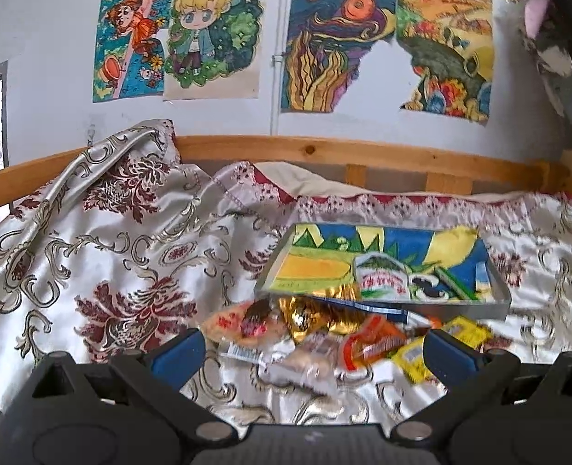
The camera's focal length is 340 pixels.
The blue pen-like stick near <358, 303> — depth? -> 14.9 inches
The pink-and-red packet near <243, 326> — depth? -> 14.2 inches
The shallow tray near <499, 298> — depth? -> 16.3 inches
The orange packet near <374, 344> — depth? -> 13.3 inches
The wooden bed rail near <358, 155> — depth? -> 29.4 inches
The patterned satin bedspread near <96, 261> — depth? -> 16.4 inches
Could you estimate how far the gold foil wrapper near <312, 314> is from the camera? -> 16.1 inches
